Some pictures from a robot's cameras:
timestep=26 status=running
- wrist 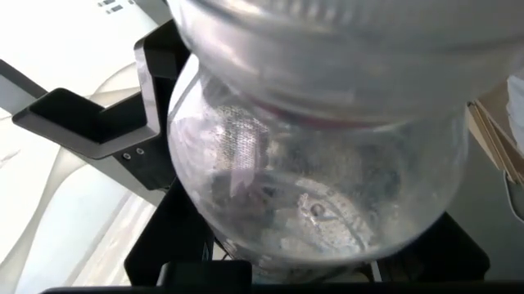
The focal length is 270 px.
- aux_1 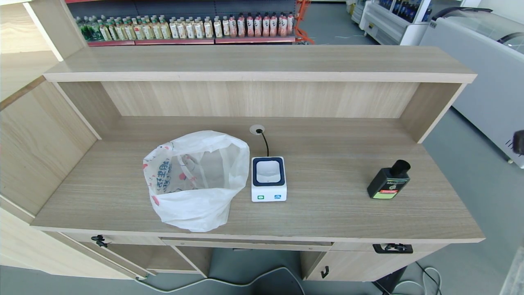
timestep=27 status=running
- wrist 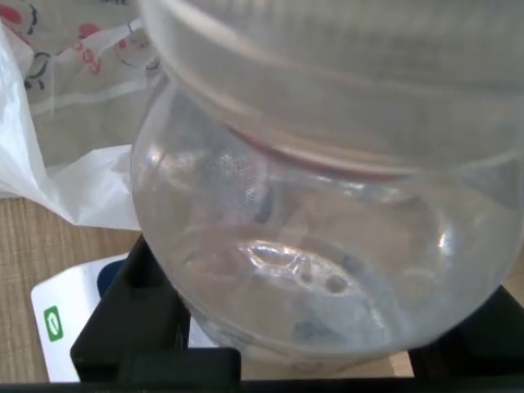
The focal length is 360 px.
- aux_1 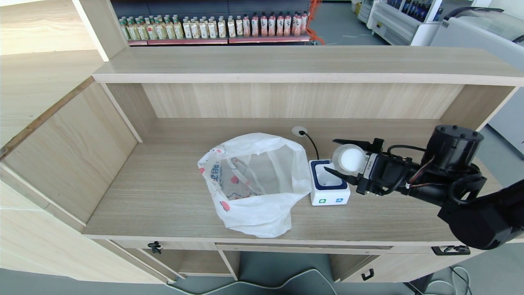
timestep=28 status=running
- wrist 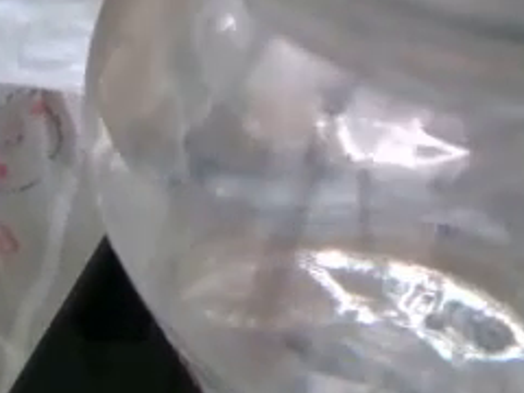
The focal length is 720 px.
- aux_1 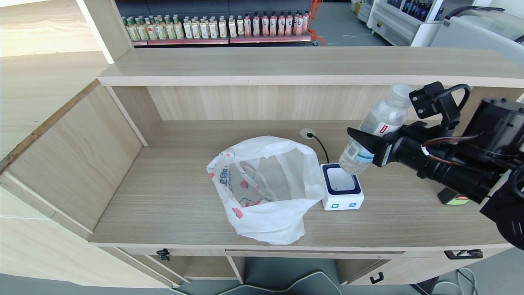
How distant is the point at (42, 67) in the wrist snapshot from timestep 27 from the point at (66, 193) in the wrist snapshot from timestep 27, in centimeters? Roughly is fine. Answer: 14
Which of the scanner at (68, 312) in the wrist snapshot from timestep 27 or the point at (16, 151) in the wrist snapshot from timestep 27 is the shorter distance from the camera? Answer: point at (16, 151) in the wrist snapshot from timestep 27
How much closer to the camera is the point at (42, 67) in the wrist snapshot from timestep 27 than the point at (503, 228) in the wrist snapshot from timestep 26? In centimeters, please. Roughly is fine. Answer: 76
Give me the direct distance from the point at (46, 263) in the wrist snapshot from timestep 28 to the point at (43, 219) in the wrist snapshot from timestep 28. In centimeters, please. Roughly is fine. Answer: 3
